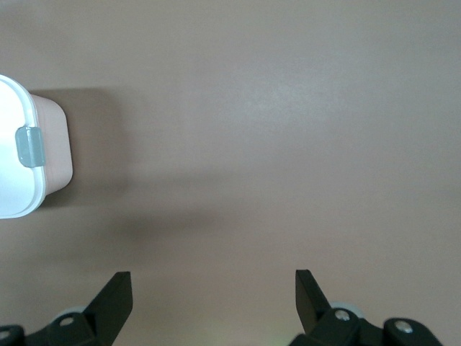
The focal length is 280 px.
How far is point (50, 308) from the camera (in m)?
0.667
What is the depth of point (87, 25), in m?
0.570
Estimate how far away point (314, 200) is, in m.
0.619
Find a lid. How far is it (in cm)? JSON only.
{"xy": [23, 185], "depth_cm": 46.3}
